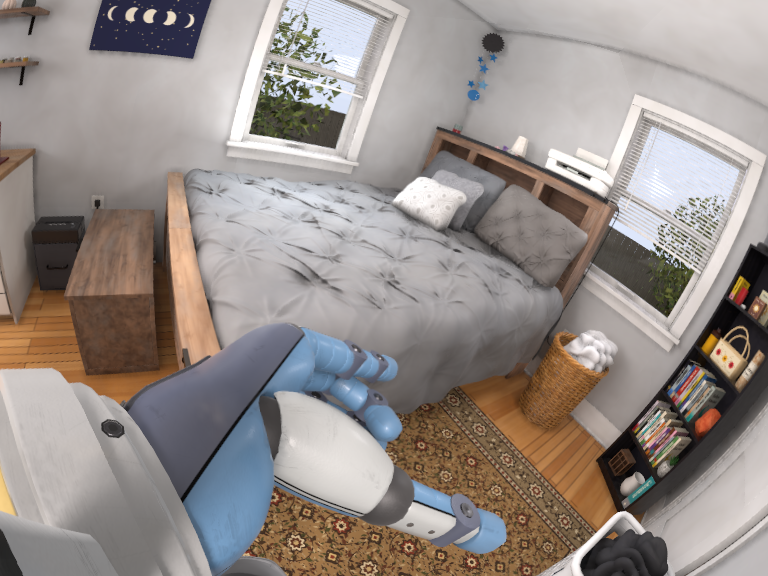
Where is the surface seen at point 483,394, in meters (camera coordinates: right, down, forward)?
(0.594, 0.635, 1.950)

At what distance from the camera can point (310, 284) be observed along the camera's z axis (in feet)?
3.47

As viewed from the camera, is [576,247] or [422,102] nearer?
[576,247]

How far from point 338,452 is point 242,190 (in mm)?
1732

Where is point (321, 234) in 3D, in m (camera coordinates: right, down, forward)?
(-0.259, -0.222, 1.412)

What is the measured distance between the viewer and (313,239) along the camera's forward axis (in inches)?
53.61

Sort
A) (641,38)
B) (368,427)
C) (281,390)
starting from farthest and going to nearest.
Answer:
(641,38), (368,427), (281,390)

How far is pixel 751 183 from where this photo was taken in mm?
1042

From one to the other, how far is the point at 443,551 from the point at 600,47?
297.6cm

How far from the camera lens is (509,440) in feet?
5.42

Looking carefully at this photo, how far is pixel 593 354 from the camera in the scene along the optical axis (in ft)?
5.13

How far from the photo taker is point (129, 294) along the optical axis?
1.05 meters

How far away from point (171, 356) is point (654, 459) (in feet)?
8.15

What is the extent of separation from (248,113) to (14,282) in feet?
5.38

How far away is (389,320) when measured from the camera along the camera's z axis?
3.411 ft

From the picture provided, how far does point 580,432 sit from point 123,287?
101.61 inches

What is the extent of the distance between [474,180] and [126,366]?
2.18 metres

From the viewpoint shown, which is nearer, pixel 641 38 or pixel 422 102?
pixel 641 38

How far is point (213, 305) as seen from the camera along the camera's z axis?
0.88m

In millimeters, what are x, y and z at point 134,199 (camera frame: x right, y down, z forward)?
(-1495, -530, 1662)

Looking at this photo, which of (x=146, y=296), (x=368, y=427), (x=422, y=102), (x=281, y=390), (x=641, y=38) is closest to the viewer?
(x=281, y=390)

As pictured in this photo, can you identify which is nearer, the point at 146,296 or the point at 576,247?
the point at 146,296

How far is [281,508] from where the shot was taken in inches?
39.56
